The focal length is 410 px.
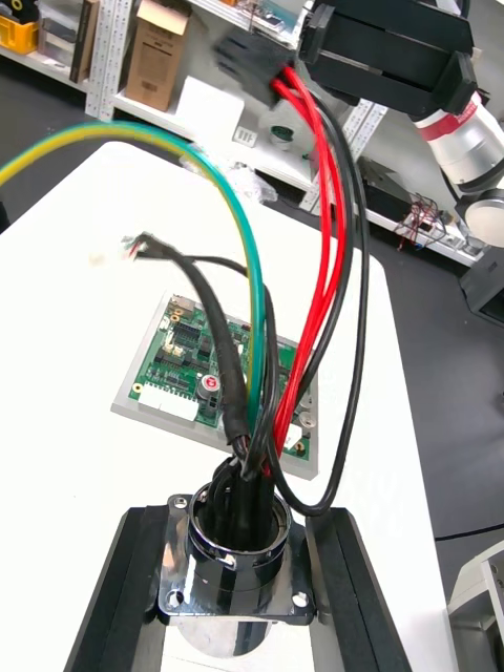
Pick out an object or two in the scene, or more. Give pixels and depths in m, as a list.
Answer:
- socket (236, 551): 0.091 m

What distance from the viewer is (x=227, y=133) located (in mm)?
2341

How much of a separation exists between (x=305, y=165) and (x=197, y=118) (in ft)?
2.388

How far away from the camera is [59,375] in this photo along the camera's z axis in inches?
19.60

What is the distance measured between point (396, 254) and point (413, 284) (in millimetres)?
280

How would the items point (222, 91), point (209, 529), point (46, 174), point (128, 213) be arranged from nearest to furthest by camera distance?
point (209, 529) < point (128, 213) < point (46, 174) < point (222, 91)

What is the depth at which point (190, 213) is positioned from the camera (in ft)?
2.756

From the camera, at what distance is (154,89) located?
2.244 m

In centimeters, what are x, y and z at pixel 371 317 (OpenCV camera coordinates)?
(24.7, -3.4, 83.2)

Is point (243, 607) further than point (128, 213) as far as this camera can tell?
No

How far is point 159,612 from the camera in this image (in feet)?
0.278

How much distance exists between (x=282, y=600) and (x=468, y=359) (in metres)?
2.413

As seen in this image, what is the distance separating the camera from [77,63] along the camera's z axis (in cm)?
212.3

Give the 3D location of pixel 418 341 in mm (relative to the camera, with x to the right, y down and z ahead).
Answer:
(878, 38, 2125)

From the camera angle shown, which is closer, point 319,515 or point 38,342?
point 319,515

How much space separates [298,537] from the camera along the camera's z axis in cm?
10.8

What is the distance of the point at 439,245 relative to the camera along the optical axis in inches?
104.62

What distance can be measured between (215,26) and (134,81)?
53.6 cm
